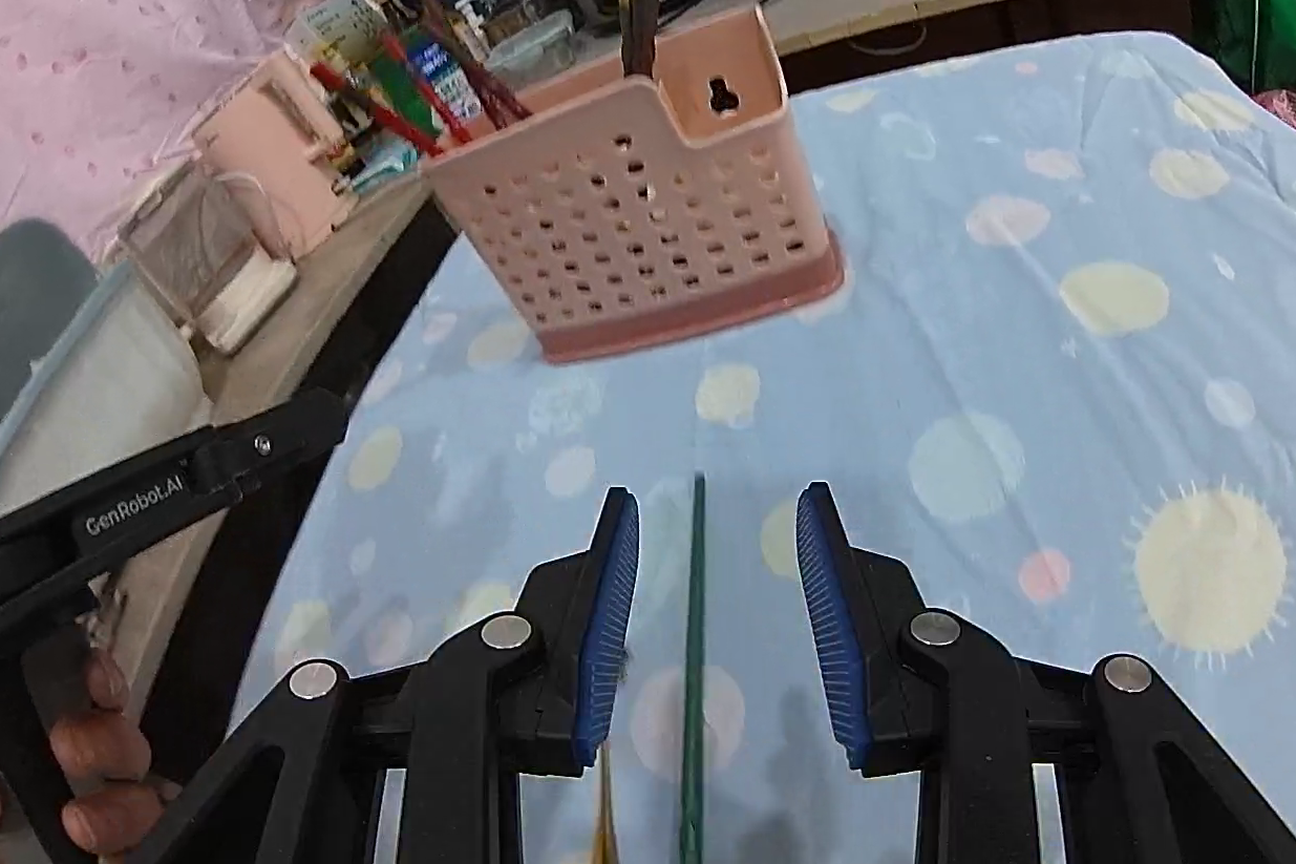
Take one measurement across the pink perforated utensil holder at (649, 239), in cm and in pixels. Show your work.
Physical size ≈ 15.9 cm
Opposite edges: (585, 64), (673, 341)
Size in the image = sqrt((673 - 585)^2 + (341 - 64)^2) = 291 px
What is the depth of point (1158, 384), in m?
0.219
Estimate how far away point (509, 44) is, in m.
0.908
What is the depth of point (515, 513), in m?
0.313
